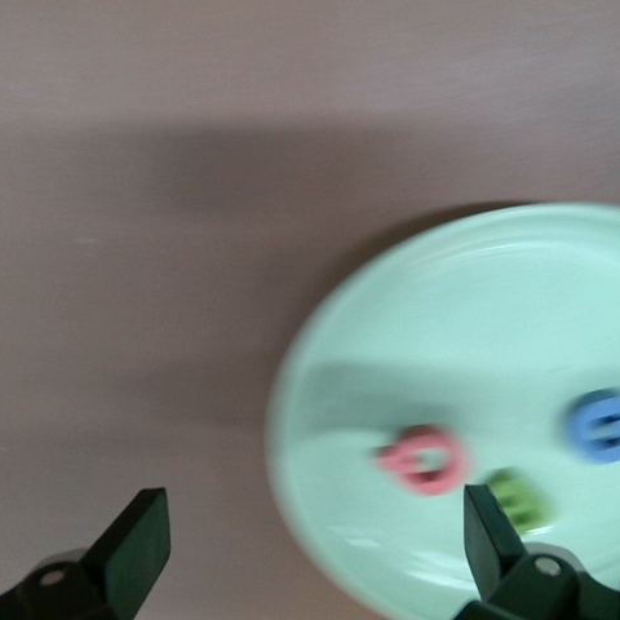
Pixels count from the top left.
Q1. Approaching the pink-red letter at <421, 460> to sweep it over to the green letter at <517, 499>: come at it from the right or left, in camera terms?
A1. left

Q2. After a horizontal flip of the picture, would the pink-red letter at <421, 460> sit further to the right or left than the blue letter at <605, 426>?
A2. right

Q3. Pulling the blue letter at <605, 426> toward the side edge of the photo it's closest to: right or left?
A3. right

